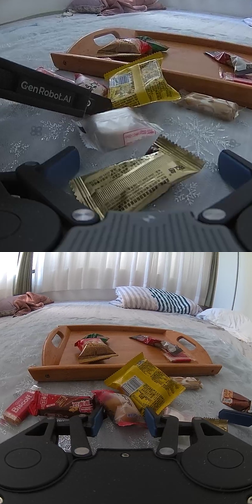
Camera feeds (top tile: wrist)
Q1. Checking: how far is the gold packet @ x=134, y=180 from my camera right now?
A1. 0.128 m

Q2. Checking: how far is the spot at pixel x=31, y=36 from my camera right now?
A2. 0.582 m

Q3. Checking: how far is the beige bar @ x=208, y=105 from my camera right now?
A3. 0.209 m

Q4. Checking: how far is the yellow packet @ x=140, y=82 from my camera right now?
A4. 0.218 m

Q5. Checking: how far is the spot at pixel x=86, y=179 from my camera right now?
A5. 0.132 m

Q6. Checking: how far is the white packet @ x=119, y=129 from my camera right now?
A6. 0.165 m

